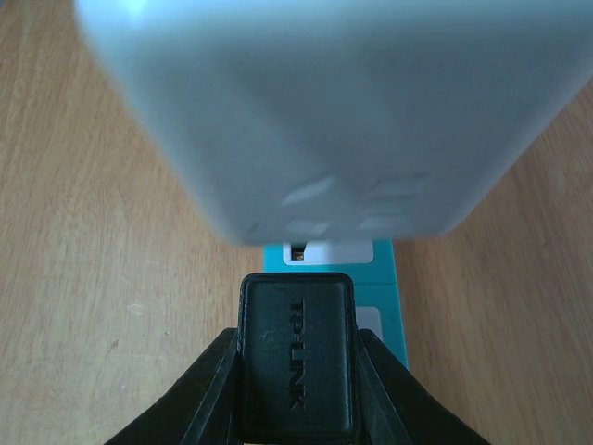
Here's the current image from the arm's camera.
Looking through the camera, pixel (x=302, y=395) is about 7.3 centimeters away.
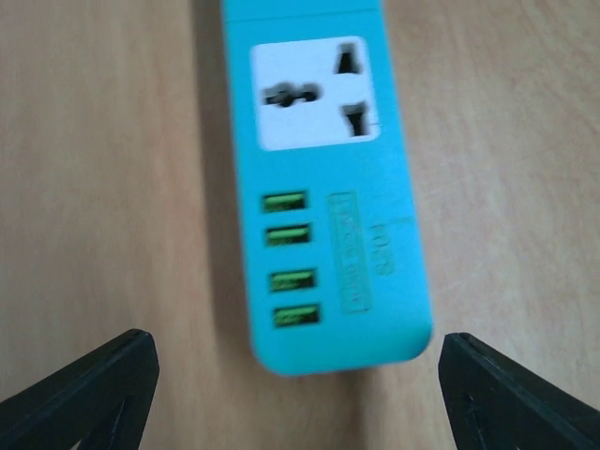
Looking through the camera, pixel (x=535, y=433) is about 6.1 centimeters away.
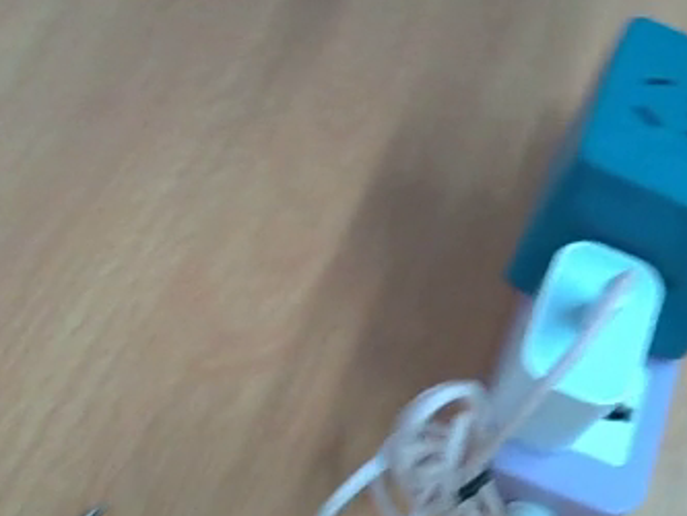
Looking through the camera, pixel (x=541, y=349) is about 19.2 centimeters away.
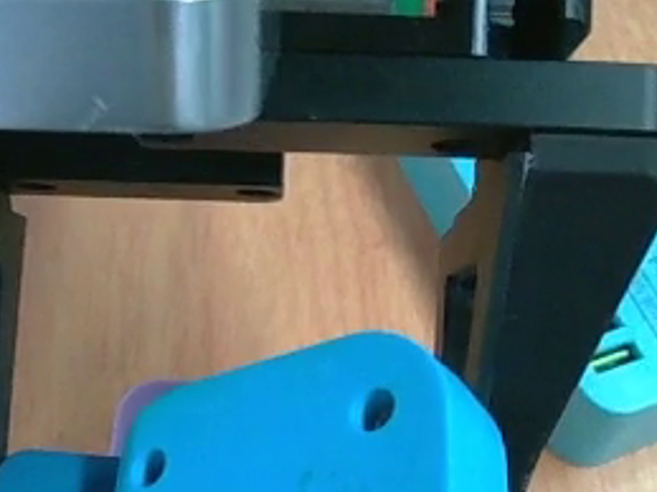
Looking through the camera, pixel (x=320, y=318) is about 27.6 centimeters away.
